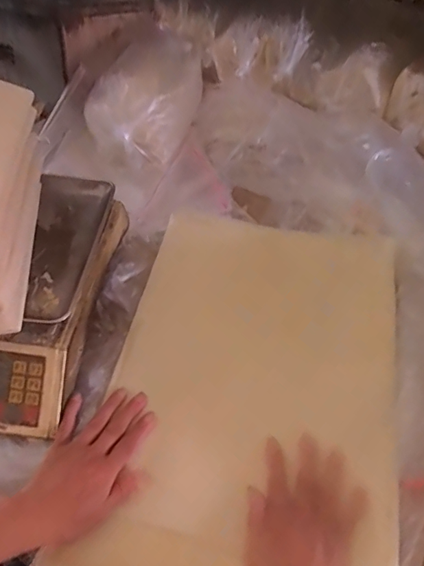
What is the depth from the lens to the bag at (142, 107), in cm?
80.1
